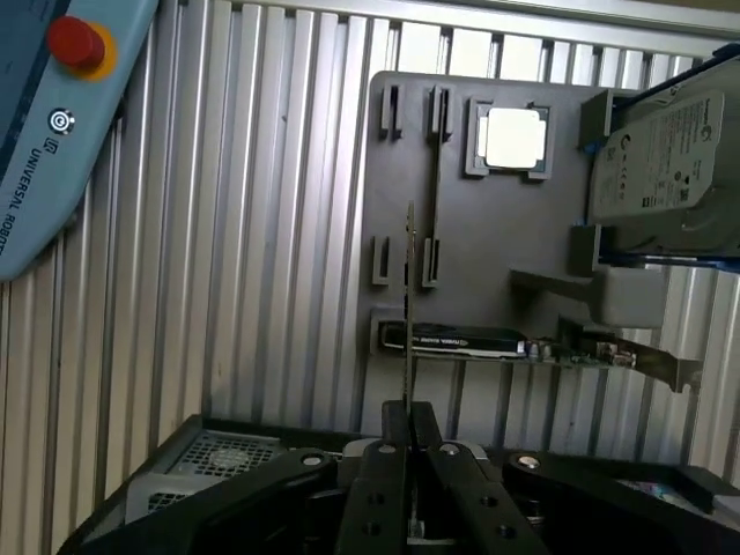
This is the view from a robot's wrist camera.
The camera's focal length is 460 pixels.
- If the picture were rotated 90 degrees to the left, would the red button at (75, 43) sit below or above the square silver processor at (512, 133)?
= below
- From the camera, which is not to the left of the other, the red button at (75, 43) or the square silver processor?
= the square silver processor
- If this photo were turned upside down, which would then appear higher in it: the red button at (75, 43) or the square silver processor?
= the square silver processor
